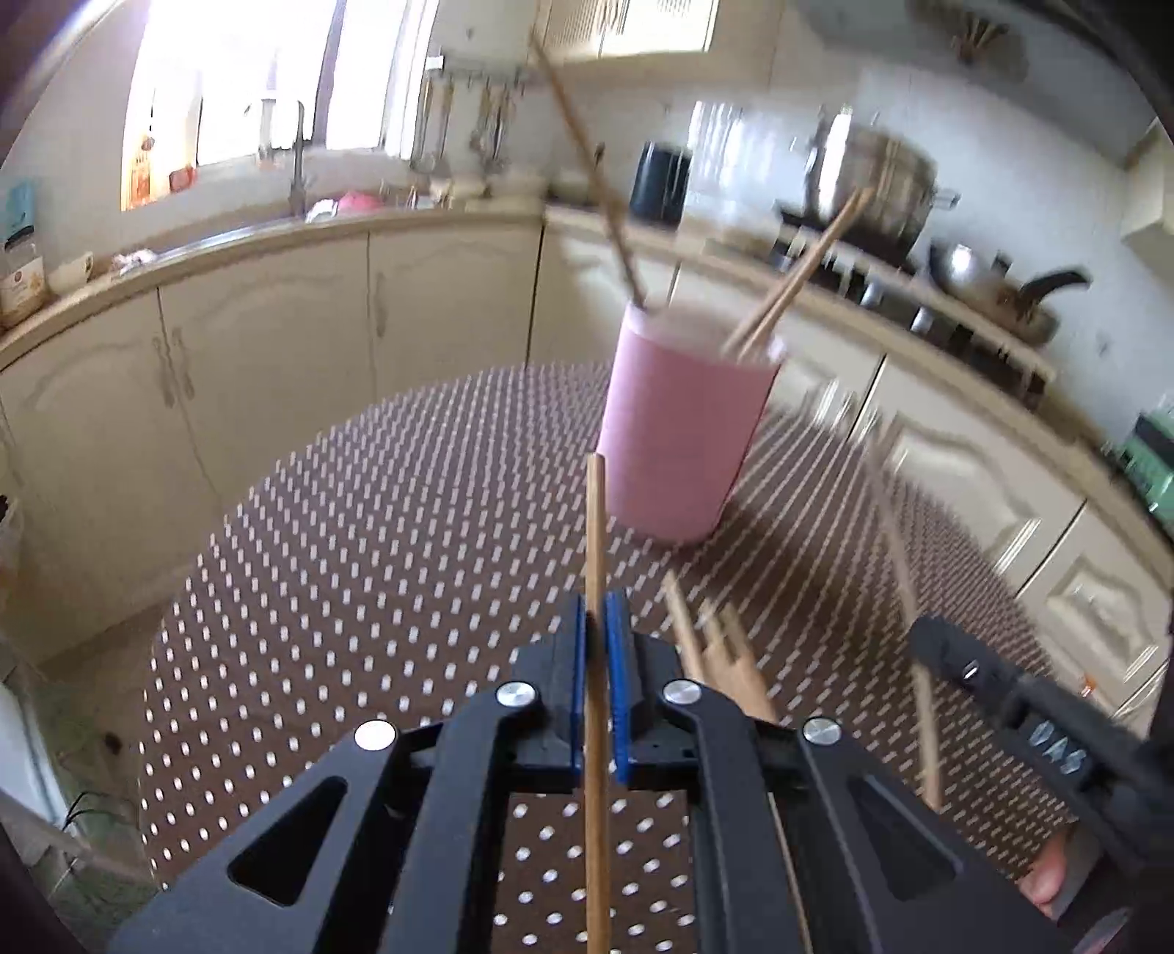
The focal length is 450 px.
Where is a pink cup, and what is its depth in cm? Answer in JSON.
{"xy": [682, 412], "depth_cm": 20.2}
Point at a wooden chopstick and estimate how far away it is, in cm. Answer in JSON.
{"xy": [596, 756], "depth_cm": 10.6}
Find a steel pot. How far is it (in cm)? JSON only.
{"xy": [853, 157], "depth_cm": 58.2}
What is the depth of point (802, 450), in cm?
36.3
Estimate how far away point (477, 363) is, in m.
1.085
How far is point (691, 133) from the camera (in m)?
1.139
